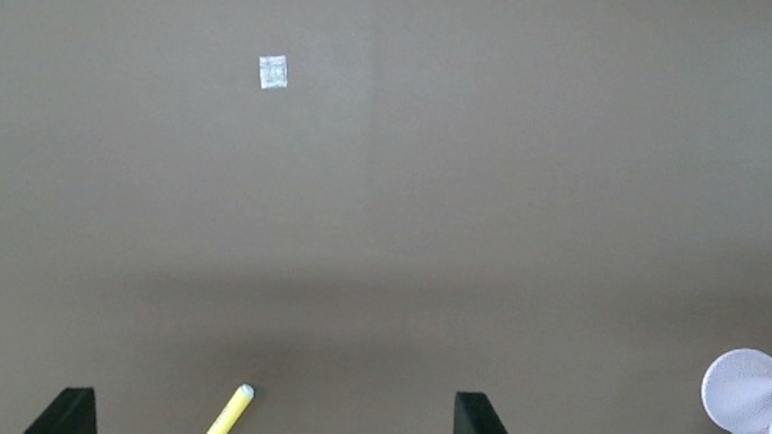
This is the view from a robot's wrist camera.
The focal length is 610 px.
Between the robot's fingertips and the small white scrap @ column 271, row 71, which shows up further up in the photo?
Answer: The small white scrap @ column 271, row 71.
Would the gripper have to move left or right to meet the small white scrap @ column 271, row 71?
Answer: Left.
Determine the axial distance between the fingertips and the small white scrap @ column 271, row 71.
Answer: 408 mm.
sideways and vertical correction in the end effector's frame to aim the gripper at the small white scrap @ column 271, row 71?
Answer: 30 mm left, 122 mm up.
